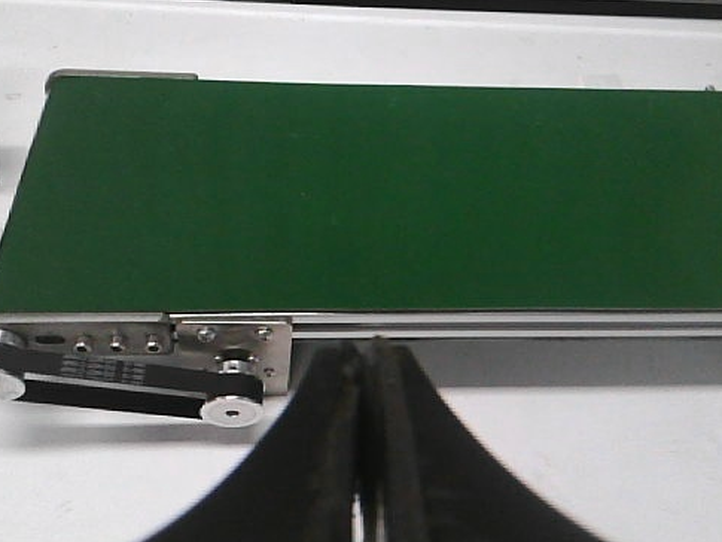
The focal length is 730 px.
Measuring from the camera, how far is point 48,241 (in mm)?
326

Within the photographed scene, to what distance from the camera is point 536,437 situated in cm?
36.8

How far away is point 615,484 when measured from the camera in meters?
0.357

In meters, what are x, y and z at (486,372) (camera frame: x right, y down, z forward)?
(0.066, 0.053, 0.387)

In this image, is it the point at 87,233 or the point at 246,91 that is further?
the point at 246,91

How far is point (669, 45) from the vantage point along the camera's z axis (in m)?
0.568

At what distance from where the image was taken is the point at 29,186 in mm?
345

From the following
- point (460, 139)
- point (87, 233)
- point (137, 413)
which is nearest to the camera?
point (87, 233)

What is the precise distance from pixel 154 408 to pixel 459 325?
140mm

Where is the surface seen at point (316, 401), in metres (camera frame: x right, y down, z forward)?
(-0.006, 0.017, 0.096)

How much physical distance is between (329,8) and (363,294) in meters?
0.321

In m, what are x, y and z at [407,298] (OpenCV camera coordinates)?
(0.020, 0.012, 0.323)

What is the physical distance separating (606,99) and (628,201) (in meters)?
0.077

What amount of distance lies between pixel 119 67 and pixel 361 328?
0.293 metres

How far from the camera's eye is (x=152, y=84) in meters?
0.390

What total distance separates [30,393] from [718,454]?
0.323m

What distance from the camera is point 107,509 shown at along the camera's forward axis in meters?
0.331

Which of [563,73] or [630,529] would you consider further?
[563,73]

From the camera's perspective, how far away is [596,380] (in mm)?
390

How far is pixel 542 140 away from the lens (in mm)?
388

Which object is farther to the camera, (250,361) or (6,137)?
(6,137)

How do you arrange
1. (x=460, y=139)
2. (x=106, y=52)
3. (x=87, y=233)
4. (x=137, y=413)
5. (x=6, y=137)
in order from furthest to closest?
(x=106, y=52) > (x=6, y=137) > (x=460, y=139) > (x=137, y=413) > (x=87, y=233)

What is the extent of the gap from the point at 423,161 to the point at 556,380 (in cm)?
13.4
